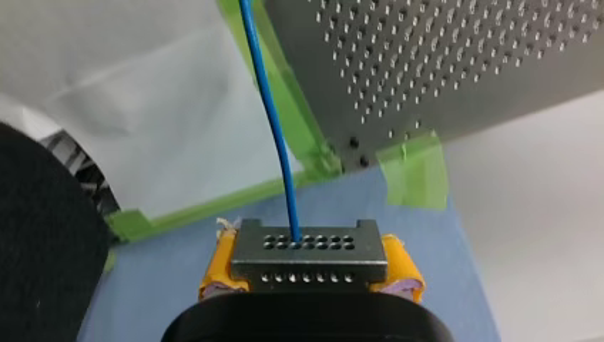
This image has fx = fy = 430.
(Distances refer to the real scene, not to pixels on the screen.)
The point at (526, 73) and the point at (369, 70) are 15.5 cm apart.
Measured in 3D, the distance from the point at (259, 208) to the point at (485, 79) is 32.9 cm.
The picture puts the point at (544, 47) at a depth of 41.1 cm.
Of the point at (259, 208) and the point at (526, 73), the one sitting further away is the point at (259, 208).
The depth of the point at (305, 20) is 40.4 cm.
In this image, the depth of the point at (215, 44) is roughly 42.4 cm.
